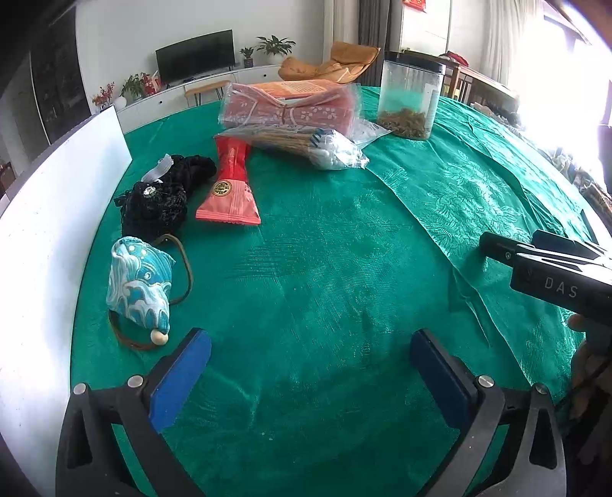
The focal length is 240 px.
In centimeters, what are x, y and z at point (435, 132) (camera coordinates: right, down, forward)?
(19.6, -20.2, 28.8)

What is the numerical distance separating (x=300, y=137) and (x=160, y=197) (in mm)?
122

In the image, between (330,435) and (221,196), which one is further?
(221,196)

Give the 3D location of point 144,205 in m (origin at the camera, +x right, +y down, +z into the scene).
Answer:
(-0.096, -0.033, 0.110)

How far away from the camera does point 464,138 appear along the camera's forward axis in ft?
0.956

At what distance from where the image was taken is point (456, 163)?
9.04 inches

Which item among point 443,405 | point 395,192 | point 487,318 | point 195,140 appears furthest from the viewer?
point 195,140

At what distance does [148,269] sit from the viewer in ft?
0.322

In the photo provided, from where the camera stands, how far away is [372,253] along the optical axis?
0.144 m

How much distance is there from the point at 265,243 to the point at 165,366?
0.319ft

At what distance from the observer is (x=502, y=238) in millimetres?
122

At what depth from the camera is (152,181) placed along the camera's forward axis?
0.439 ft

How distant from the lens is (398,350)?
0.106m

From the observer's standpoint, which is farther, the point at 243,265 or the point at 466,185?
the point at 466,185

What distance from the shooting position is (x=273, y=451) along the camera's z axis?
7.7 centimetres

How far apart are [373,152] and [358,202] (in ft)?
0.315

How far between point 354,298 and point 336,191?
9.5cm

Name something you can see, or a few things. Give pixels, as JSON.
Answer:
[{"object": "white box wall", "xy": [42, 236]}]
